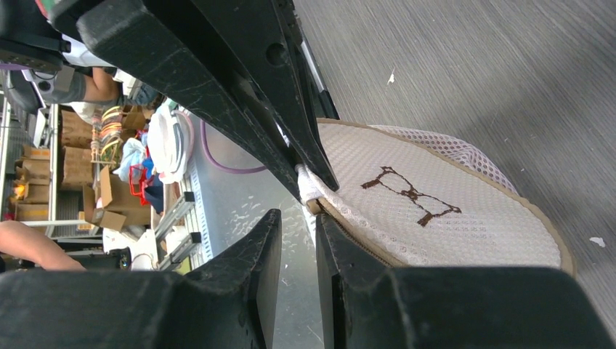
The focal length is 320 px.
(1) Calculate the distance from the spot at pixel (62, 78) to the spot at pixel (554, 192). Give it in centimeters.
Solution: 98.6
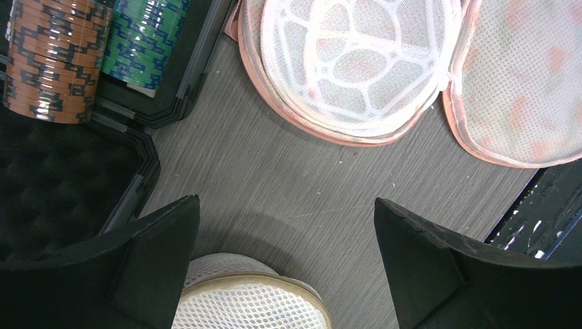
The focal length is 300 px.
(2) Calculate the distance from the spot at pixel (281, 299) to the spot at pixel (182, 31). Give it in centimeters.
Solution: 20.4
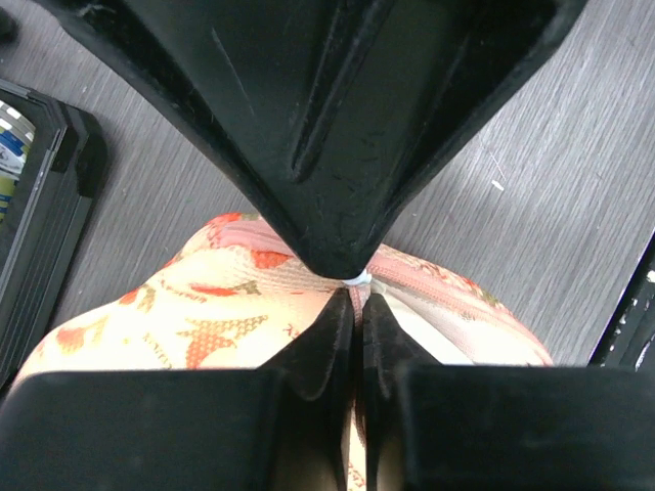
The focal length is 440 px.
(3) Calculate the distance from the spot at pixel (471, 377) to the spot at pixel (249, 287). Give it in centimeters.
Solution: 12.2
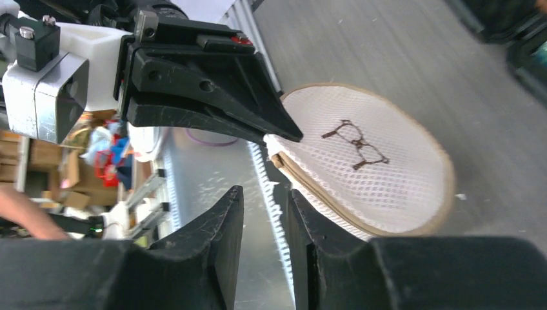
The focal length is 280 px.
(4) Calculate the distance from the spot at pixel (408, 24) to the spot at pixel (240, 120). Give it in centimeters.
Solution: 37.9
